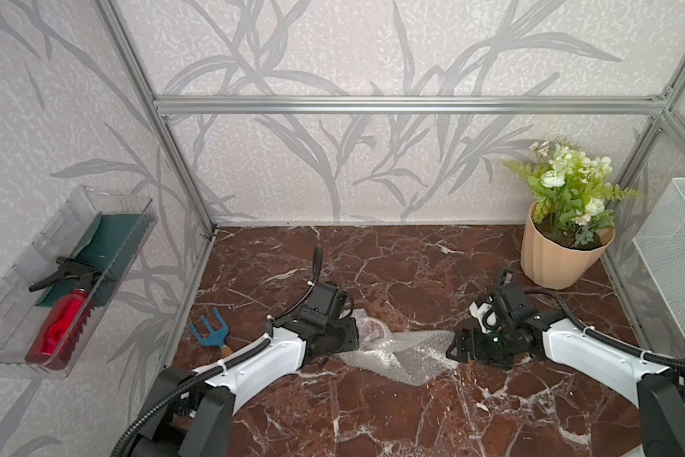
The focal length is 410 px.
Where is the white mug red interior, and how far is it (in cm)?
(372, 331), 91.8 cm
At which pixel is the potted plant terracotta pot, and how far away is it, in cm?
(568, 223), 103.5 cm
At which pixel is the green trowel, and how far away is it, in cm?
(101, 258), 72.9 cm
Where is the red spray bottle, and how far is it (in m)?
(64, 321), 0.607 m
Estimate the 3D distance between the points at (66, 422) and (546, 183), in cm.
104.8
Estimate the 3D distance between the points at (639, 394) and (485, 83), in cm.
73.7
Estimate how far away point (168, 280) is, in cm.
106.8
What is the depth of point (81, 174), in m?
0.77
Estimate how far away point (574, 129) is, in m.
1.04
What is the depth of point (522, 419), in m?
0.87
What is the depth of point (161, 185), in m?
1.04
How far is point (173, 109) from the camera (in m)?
0.95
